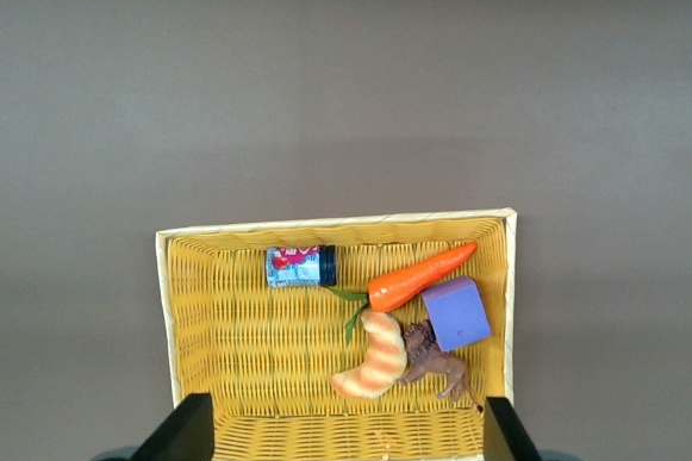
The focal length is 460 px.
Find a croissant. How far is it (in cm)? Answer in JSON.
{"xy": [385, 365], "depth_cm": 54.0}
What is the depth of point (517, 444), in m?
0.12
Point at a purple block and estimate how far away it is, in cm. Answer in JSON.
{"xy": [454, 301], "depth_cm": 51.9}
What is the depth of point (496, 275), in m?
0.52
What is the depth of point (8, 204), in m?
0.55
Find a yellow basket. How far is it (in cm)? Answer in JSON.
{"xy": [260, 347], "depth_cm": 57.0}
